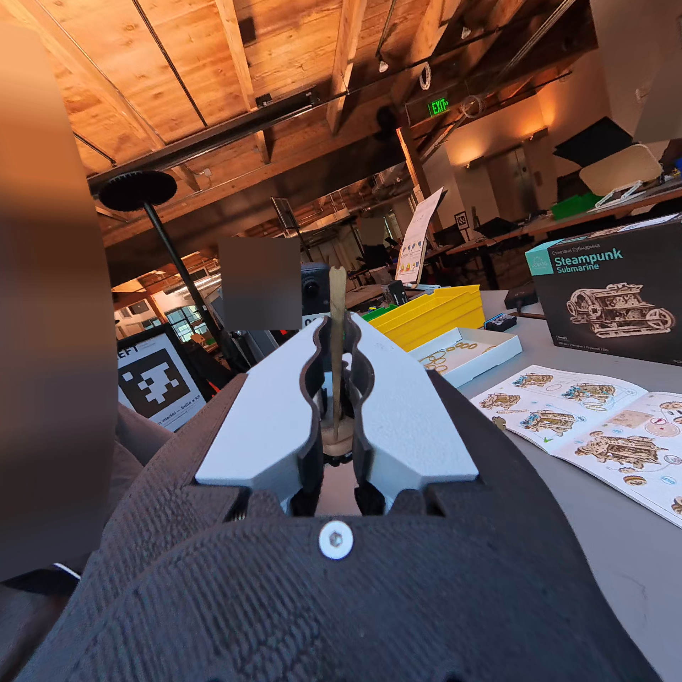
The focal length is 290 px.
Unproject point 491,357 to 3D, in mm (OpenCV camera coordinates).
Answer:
(267, 29, 509)

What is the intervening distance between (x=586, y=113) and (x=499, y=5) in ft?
7.627

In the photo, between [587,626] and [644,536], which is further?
[644,536]

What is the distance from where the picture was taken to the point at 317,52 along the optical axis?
3396 millimetres

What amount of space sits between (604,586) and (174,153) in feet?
14.911

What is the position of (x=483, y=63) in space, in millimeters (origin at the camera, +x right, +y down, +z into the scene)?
(2354, -4587, 4735)

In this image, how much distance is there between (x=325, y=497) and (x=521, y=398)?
0.999ft

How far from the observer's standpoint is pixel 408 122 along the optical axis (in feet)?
16.390

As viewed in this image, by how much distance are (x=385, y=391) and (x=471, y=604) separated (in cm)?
5.1

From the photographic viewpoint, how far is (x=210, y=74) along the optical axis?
3.022m

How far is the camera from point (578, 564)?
0.050m

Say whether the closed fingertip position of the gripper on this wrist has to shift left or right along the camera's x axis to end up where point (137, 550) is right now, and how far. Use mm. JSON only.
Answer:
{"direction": "left", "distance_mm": 36}

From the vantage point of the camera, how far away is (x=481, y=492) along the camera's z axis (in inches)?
2.41

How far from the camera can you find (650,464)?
24.8 cm

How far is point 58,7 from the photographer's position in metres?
2.004

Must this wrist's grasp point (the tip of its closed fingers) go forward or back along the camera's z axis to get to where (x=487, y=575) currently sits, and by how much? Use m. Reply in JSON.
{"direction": "back", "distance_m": 0.107}

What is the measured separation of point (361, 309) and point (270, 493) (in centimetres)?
184.6

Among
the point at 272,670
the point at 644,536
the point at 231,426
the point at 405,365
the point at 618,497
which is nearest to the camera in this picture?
the point at 272,670

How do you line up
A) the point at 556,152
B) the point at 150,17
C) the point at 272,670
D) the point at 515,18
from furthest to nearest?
the point at 515,18
the point at 150,17
the point at 556,152
the point at 272,670

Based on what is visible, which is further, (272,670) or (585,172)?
(585,172)

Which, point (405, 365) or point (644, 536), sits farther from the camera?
point (644, 536)

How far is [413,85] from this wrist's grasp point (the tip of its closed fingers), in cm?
593.3

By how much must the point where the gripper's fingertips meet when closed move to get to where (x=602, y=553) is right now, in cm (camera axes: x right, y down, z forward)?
(19.3, 16.9, 5.6)

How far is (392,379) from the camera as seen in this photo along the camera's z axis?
92mm

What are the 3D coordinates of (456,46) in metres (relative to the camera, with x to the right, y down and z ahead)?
(1.494, -3.802, 3.697)

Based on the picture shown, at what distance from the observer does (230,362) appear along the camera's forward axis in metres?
1.356

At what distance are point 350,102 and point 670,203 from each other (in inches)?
183.57
